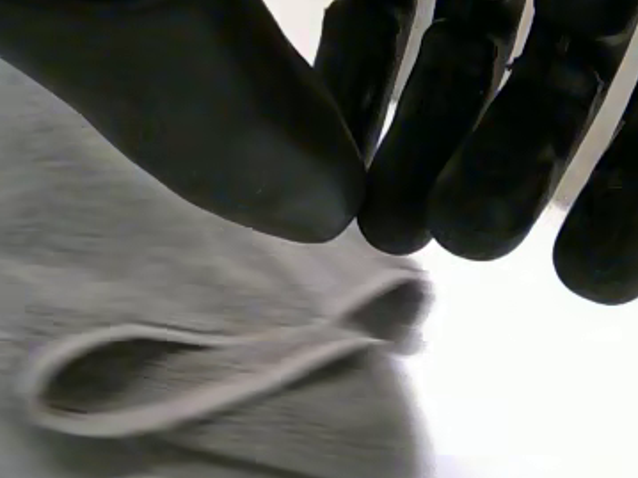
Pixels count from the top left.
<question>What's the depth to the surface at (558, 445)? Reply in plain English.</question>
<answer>About 0.385 meters from the camera.</answer>
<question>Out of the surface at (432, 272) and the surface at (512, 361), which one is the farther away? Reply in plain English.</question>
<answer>The surface at (432, 272), by depth.</answer>
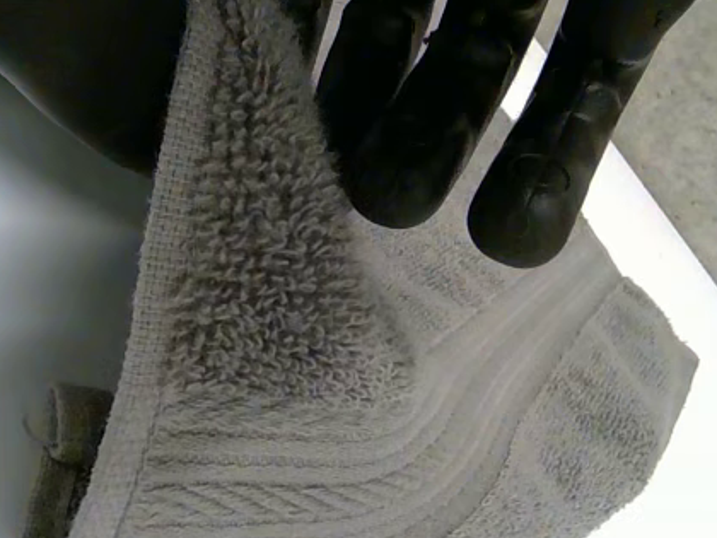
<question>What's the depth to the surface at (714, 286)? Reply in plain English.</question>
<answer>About 0.614 meters from the camera.</answer>
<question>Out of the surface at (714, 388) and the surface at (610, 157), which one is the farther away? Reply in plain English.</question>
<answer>The surface at (610, 157), by depth.</answer>
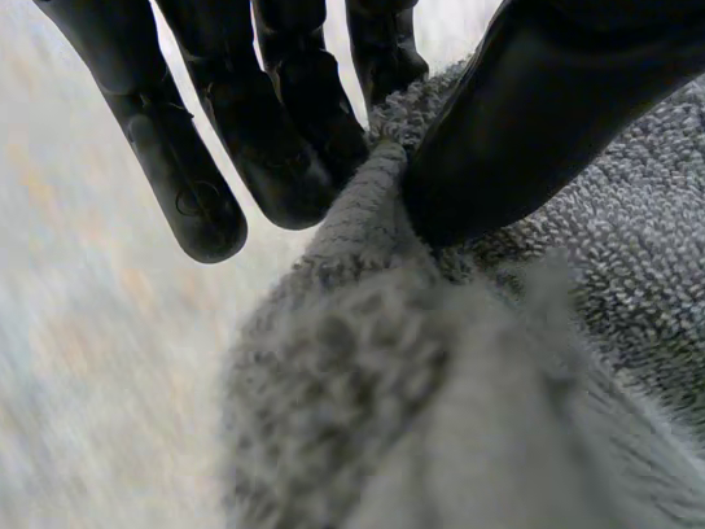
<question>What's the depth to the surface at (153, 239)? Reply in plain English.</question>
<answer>About 0.595 meters from the camera.</answer>
